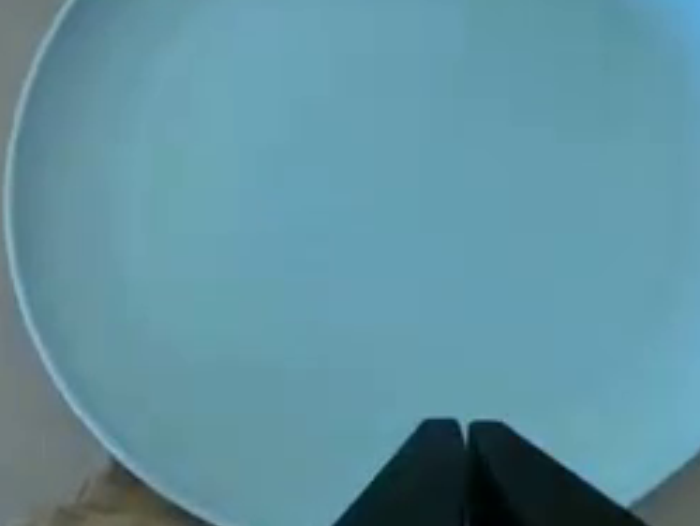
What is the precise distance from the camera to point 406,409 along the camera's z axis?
0.920 ft

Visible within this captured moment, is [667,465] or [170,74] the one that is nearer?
[667,465]

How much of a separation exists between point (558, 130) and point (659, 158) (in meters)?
0.035

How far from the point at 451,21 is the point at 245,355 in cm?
13.9

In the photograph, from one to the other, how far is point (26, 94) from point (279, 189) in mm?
96

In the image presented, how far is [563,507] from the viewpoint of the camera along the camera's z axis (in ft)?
0.258

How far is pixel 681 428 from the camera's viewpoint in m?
0.264

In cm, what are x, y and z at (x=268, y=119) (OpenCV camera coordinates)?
(-2.8, -5.0, 32.2)

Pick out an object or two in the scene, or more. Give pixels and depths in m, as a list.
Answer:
- plate (403,153): 0.313 m

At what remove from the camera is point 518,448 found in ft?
0.314

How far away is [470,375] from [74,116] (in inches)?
6.57

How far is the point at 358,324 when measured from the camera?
294 mm

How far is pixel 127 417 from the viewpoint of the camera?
291mm

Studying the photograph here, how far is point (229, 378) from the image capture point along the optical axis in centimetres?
29.3

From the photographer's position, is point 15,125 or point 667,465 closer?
point 667,465

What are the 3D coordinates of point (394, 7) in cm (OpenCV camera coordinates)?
(1.7, -9.2, 33.1)

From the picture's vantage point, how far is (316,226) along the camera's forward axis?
30.8cm
